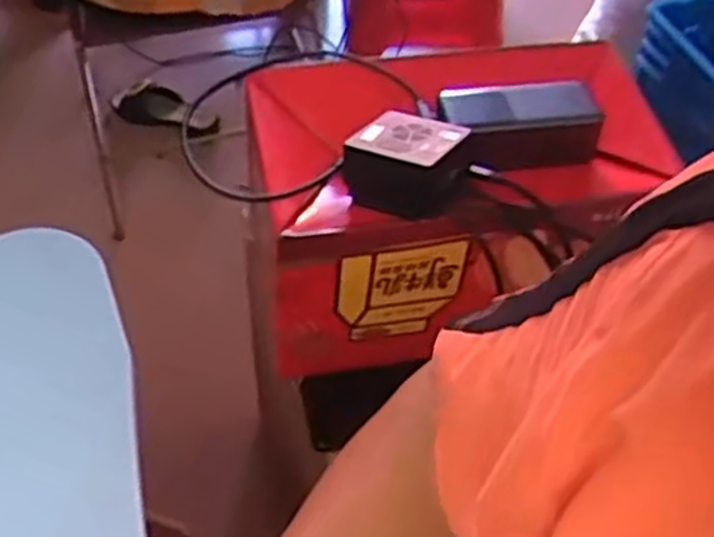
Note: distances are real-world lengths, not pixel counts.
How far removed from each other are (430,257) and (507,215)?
69 millimetres

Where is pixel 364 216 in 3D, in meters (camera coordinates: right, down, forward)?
(0.005, -0.038, 0.661)

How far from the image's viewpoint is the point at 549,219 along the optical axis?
2.235 ft

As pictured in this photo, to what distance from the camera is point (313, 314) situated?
2.414 feet

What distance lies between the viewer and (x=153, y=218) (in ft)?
4.795

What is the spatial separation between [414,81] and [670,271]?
0.548m

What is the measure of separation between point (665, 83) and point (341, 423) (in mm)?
817

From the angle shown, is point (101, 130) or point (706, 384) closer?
point (706, 384)

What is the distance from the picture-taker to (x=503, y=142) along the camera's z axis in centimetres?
70.2

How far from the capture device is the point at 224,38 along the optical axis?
1686 millimetres

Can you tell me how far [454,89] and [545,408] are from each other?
468 millimetres

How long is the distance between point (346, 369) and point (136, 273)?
70.6cm

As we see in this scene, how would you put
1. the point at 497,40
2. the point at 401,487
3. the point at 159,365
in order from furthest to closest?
the point at 497,40
the point at 159,365
the point at 401,487

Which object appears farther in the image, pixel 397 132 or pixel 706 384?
pixel 397 132

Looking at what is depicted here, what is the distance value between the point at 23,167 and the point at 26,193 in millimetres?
57

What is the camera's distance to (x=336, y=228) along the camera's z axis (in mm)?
658

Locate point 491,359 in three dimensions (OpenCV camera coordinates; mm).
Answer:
(55, 37, 362)

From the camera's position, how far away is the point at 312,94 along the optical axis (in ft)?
2.470

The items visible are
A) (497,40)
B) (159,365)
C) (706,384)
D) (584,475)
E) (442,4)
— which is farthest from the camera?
(497,40)

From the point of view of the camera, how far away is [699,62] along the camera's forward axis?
131.4 cm

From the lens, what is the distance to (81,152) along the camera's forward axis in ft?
6.001

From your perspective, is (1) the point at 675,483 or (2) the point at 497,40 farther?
(2) the point at 497,40

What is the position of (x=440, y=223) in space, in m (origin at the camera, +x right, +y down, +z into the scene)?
(0.062, -0.033, 0.668)
